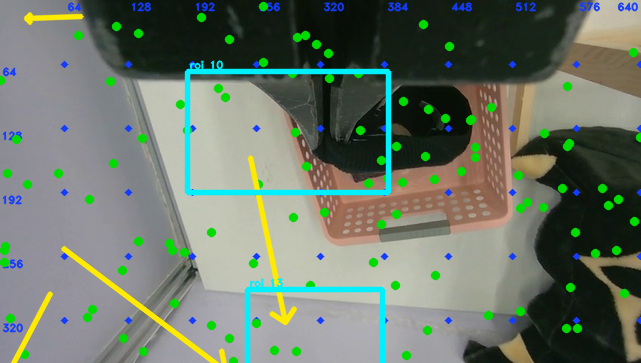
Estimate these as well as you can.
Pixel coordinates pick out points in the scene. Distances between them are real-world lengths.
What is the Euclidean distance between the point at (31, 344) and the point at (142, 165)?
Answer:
About 273 mm.
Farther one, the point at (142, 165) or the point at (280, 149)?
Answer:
The point at (142, 165).
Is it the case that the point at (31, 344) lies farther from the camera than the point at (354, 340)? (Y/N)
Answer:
N.
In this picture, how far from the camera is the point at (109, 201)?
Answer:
About 481 mm.
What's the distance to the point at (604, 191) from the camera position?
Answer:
About 304 mm.
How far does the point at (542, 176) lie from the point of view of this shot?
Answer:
About 354 mm.
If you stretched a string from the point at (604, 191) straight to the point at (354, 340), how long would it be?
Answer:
About 377 mm.
